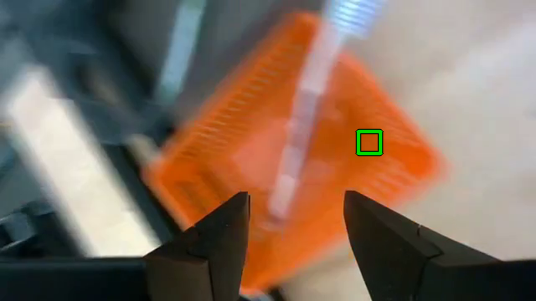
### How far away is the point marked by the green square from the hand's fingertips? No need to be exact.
4 inches.

